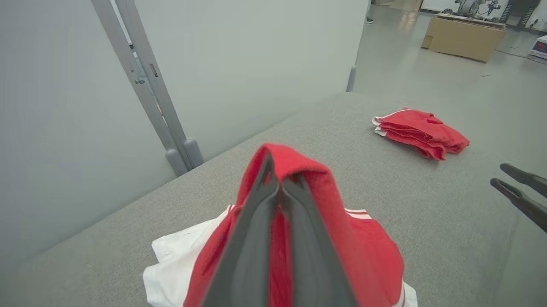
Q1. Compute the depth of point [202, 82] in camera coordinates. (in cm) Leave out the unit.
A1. 64.6

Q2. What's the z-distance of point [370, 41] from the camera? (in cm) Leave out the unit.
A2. 241.5

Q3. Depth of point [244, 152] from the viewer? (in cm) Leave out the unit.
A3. 47.6

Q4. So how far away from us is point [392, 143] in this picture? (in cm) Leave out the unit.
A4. 47.6

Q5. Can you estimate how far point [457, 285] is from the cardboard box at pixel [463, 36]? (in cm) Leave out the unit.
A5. 242.8

